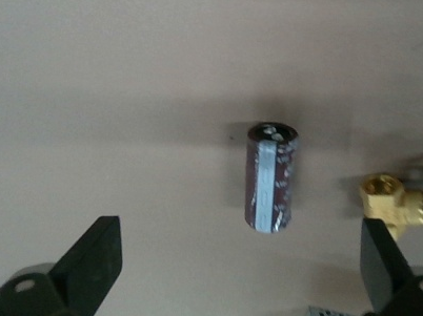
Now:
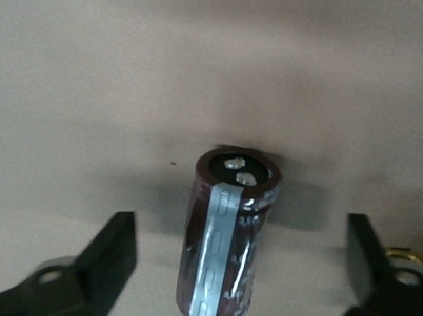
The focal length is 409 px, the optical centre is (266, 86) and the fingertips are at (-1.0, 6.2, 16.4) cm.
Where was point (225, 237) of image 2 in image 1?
[270, 171]
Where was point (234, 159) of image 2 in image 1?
[269, 128]
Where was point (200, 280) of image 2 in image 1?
[259, 201]
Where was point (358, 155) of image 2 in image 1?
[343, 116]
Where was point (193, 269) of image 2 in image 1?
[253, 194]
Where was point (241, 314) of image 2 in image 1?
[287, 221]
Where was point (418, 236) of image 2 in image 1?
[390, 163]
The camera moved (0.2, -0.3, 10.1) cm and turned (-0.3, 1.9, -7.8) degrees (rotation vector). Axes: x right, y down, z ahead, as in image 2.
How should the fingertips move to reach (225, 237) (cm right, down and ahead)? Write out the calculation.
Match in image 1: (270, 171)
Lens distortion: small
Corrected for the turn = (270, 171) rotated by (0.3, -1.9, 7.8) degrees = (245, 168)
Shift in y = 168 - 237 = -69 px
Pixels from centre = 168 - 86 = 82 px
Depth = (focal length × move down - pixels from centre × move ahead) / shift = (409 × (-0.3) - 82 × 10.1) / (-69) = (-122.7 - 828.2) / (-69) = -950.9 / (-69) = 13.8 cm
Right of the camera = (x - centre x) × depth / focal length = (225 - 266) × 13.8 / 409 = -1.4 cm
Down from the camera = (y - centre y) × depth / focal length = (237 - 86) × 13.8 / 409 = 5.1 cm
From the fingertips = (right, down, depth) - fingertips = (-1.4, 5.1, 13.8) - (-1.0, 6.2, 16.4) = (-0.4, -1.1, -2.6) cm
Would closing now pinch that exact spot? maybe
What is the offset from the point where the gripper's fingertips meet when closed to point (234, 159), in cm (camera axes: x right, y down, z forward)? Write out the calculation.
Match in image 1: (269, 128)
Lens distortion: small
Corrected for the turn = (269, 128) rotated by (0.3, -1.9, 7.8) degrees = (250, 125)
Shift in y = 125 - 159 = -34 px
Pixels from centre = 125 - 86 = 39 px
Depth = (focal length × move down - pixels from centre × move ahead) / shift = (409 × (-0.3) - 39 × 10.1) / (-34) = (-122.7 - 393.9) / (-34) = -516.6 / (-34) = 15.2 cm
Right of the camera = (x - centre x) × depth / focal length = (234 - 266) × 15.2 / 409 = -1.2 cm
Down from the camera = (y - centre y) × depth / focal length = (159 - 86) × 15.2 / 409 = 2.7 cm
From the fingertips = (right, down, depth) - fingertips = (-1.2, 2.7, 15.2) - (-1.0, 6.2, 16.4) = (-0.2, -3.5, -1.2) cm
Would closing now pinch that exact spot? no
